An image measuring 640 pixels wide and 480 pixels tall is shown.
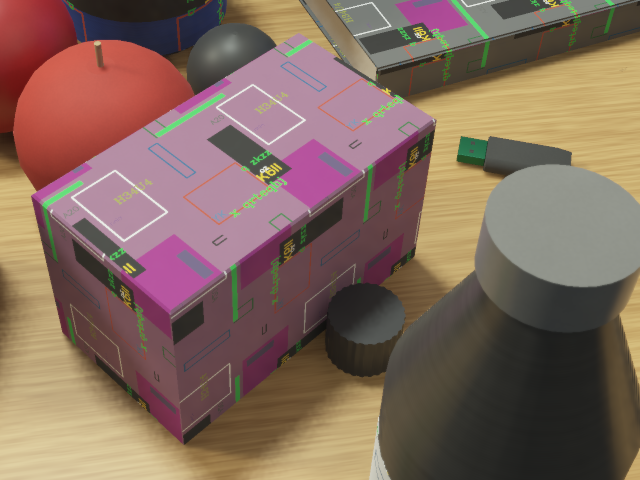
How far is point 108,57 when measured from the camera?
400 millimetres

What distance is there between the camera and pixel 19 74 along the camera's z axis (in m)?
0.427

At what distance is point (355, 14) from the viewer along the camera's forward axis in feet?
1.637

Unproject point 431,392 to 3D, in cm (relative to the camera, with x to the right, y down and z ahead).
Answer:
(2.3, 3.1, 21.8)

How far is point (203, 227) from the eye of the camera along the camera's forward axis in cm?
33.5

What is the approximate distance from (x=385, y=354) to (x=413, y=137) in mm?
78

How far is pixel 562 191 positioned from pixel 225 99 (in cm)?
19.7

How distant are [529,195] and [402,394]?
0.178ft

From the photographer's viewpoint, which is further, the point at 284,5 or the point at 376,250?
the point at 284,5

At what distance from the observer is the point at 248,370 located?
0.373m

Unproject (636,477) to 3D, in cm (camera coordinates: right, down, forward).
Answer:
(10.8, 8.1, 36.7)

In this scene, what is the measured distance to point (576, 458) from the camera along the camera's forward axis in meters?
0.213

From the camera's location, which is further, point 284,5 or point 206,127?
point 284,5

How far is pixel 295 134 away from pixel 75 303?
9.5 centimetres

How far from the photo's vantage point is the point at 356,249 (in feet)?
1.259

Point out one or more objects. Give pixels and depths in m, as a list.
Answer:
- plug (509,154): 0.459 m

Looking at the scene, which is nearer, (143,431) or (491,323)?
(491,323)

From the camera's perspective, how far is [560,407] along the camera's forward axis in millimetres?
206
